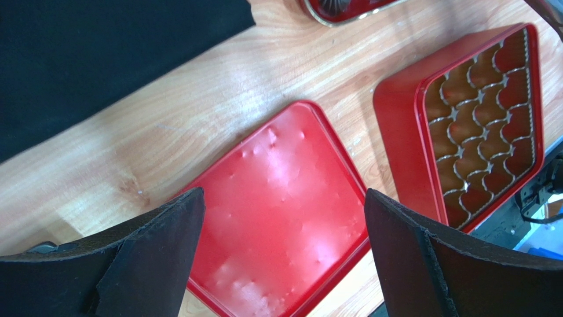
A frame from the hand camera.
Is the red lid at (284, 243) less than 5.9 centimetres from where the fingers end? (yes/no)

no

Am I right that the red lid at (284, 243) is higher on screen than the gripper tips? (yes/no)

no

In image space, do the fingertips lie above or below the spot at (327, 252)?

above

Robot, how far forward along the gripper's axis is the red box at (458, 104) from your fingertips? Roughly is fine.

15 centimetres

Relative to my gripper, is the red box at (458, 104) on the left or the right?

right

